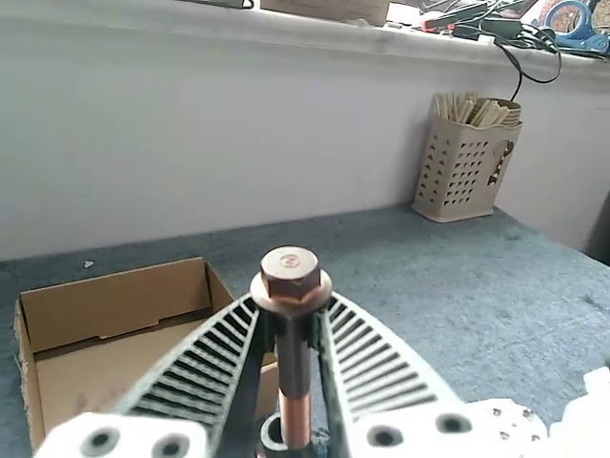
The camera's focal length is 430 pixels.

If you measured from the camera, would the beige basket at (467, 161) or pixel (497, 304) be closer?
pixel (497, 304)
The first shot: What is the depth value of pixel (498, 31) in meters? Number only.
0.664
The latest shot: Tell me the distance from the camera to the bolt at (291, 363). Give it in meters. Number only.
0.129
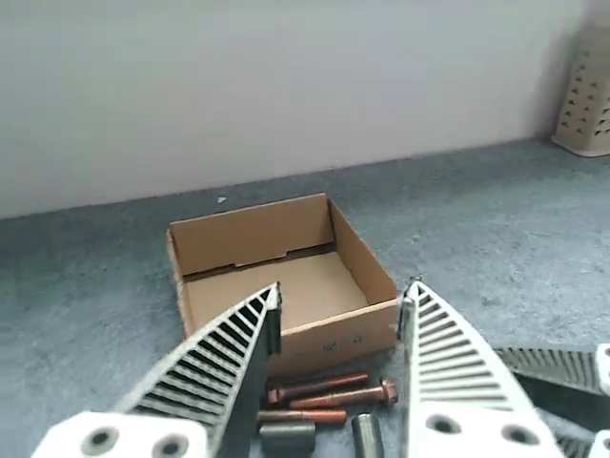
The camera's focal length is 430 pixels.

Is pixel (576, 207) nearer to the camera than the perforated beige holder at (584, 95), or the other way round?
pixel (576, 207)
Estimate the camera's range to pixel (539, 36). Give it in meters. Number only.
0.547
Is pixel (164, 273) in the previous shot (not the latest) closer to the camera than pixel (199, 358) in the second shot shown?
no
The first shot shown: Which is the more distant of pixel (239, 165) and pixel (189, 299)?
pixel (239, 165)
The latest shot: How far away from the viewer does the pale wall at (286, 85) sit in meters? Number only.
0.486
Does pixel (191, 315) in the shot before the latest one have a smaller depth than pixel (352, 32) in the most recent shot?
yes
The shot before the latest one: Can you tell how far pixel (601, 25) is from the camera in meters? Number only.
0.783
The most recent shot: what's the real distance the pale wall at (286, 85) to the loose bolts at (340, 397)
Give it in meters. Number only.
0.340
